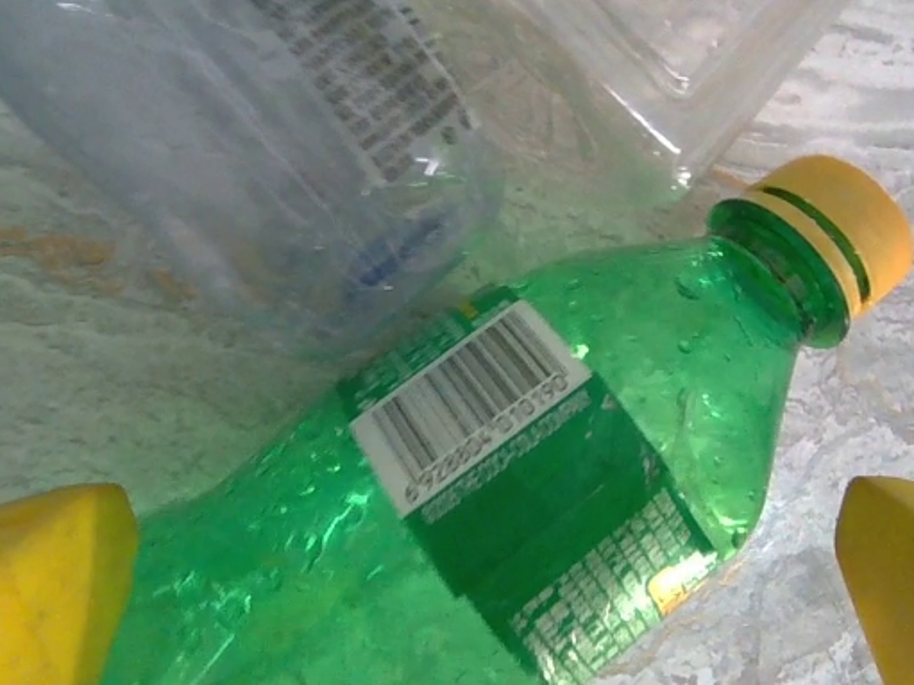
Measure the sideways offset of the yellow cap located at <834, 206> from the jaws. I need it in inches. 2.4 right
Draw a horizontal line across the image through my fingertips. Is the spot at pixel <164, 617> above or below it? below
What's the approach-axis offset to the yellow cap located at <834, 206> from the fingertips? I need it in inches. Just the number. 1.7
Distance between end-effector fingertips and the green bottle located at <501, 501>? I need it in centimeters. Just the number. 0.5
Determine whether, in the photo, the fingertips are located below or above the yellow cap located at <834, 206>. below
